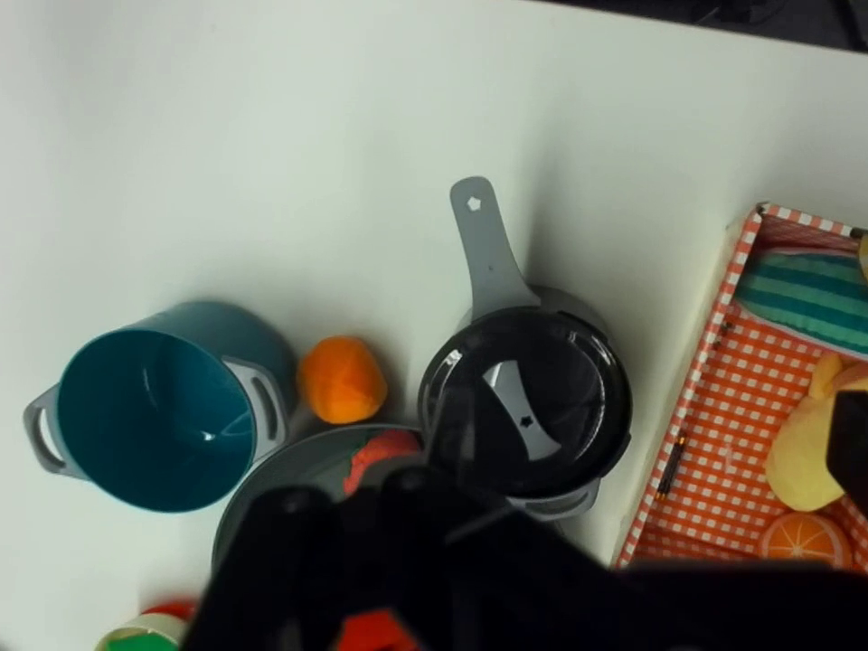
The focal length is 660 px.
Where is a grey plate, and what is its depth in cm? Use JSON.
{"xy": [311, 462], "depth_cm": 45.6}
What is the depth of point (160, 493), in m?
0.404
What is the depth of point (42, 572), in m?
0.504
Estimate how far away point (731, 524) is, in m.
0.456
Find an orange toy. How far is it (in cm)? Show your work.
Pixel: (339, 373)
Edges: (320, 342), (359, 419)
Span in the image = sqrt((359 - 320)^2 + (419 - 342)^2) = 86 px
True span ≈ 5.4 cm
Distance from the camera = focal length * true span / span in the image = 660 * 5.4 / 86 = 41.4 cm
